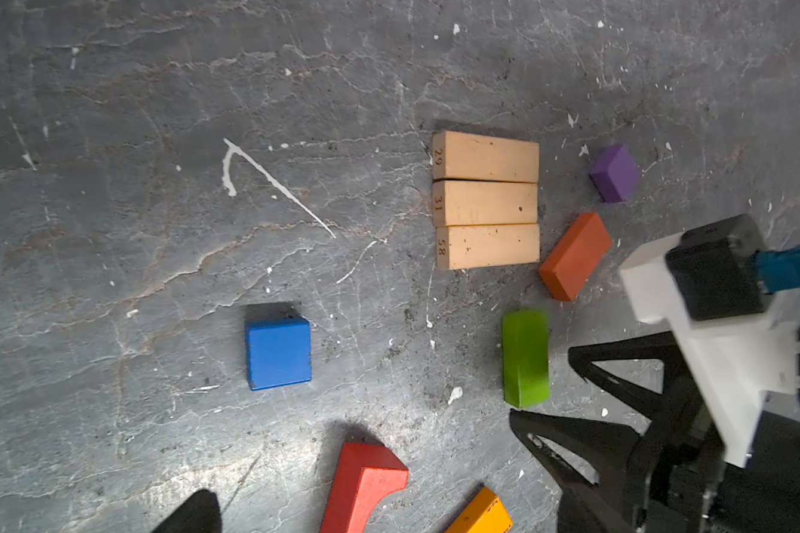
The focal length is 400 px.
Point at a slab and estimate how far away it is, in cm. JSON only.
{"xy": [575, 255], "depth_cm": 29.0}
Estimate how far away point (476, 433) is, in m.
0.280
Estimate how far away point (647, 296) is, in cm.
17.6
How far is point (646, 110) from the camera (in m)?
0.339
